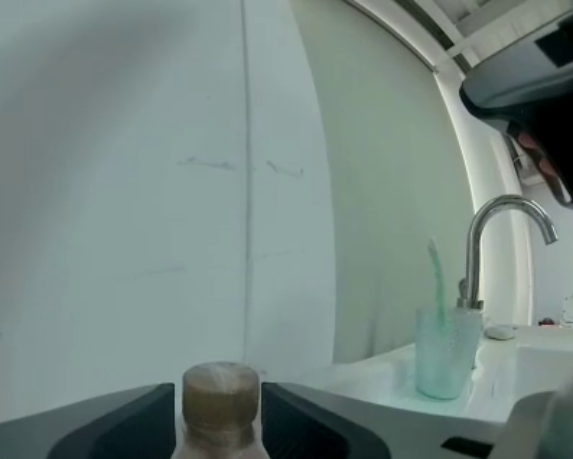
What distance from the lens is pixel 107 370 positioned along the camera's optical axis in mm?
99

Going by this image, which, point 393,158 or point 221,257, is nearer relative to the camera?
point 221,257

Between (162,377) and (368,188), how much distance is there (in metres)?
0.624

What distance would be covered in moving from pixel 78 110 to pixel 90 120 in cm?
2.0

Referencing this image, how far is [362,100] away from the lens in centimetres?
74.1

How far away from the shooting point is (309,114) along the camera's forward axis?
26.5 cm

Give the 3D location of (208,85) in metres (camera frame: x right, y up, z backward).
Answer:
(-0.072, 0.155, -0.207)

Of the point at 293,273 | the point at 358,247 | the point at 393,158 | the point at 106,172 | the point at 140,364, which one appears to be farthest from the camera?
the point at 393,158

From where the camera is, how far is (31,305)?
7.9 centimetres

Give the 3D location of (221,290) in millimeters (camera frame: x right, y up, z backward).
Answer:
(-50, -47, -159)

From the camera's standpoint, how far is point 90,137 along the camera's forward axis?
0.134 metres

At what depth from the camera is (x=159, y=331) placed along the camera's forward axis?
0.127 meters

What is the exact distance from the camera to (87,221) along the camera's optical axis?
0.119m

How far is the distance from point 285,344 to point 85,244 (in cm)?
18.3

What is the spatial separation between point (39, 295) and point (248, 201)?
0.183 meters

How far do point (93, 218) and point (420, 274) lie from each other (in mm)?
778

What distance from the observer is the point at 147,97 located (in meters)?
0.171

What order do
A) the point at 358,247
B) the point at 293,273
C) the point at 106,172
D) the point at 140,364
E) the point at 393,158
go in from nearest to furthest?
the point at 140,364 → the point at 106,172 → the point at 293,273 → the point at 358,247 → the point at 393,158

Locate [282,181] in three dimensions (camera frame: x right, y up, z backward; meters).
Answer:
(-0.003, 0.047, -0.215)

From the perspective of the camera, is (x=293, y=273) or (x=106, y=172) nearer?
(x=106, y=172)

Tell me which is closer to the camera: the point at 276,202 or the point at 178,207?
the point at 178,207

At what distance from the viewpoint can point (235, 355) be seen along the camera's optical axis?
0.501 ft

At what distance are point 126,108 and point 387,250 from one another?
24.01 inches
